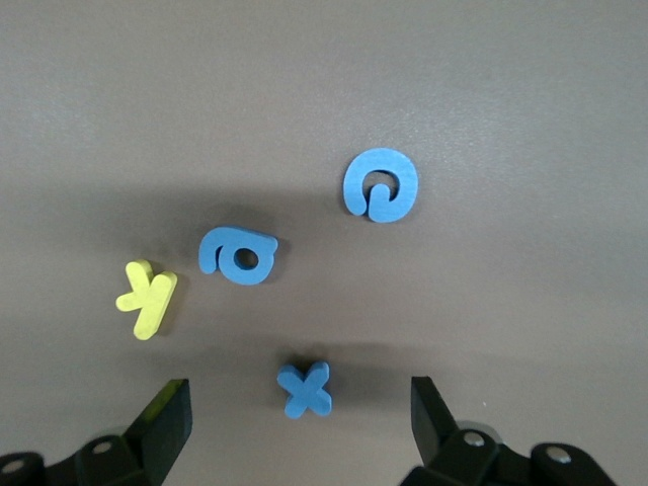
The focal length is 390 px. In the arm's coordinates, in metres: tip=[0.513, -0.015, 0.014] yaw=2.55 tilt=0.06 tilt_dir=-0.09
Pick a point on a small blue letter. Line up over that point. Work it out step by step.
Small blue letter: at (388, 161)
Going straight down, the gripper lands at: (305, 362)
Offset right in the image ≈ 0.037 m
Offset up in the image ≈ 0.094 m
Image right, in the arm's axes = (cos(yaw), sin(yaw)) = (cos(2.55), sin(2.55)) = (-0.830, 0.558)
Image up, in the arm's axes = (-sin(yaw), cos(yaw)) = (-0.558, -0.830)
Move = offset right × image right + offset up × image up = 0.037 × (-0.830, 0.558) + 0.094 × (-0.558, -0.830) = (-0.083, -0.057) m
New position = tip + move = (0.513, -0.015) + (-0.083, -0.057) = (0.430, -0.072) m
Length of the move = √((-0.083)² + (-0.057)²) = 0.101 m
Lined up before the move (within 0.02 m)? 0.101 ≥ 0.02, so no
